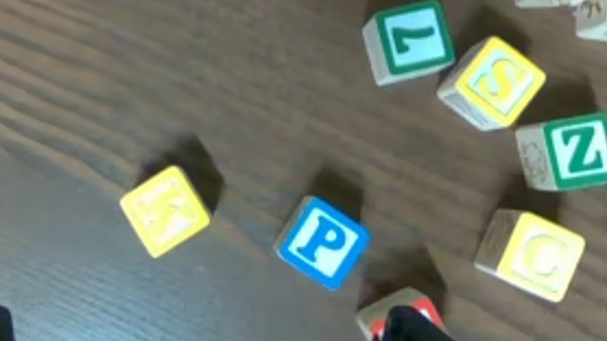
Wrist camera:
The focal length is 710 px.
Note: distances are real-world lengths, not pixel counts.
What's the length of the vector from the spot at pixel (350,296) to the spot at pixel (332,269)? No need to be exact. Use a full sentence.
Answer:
Measured point to point, the spot at pixel (350,296) and the spot at pixel (332,269) are 36mm apart.
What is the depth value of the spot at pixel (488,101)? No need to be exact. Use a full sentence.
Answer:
The distance from the camera to the spot at pixel (488,101) comes out to 327mm.
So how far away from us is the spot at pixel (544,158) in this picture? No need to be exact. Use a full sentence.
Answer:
The distance from the camera to the spot at pixel (544,158) is 333mm.
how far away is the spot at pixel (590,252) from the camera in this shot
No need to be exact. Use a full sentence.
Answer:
Relative to the camera, the spot at pixel (590,252) sits at a depth of 361mm.
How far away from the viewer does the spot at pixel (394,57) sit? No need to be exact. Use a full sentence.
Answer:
The range from the camera to the spot at pixel (394,57) is 322mm.
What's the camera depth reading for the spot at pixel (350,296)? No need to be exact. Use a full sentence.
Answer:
Relative to the camera, the spot at pixel (350,296) sits at a depth of 349mm.
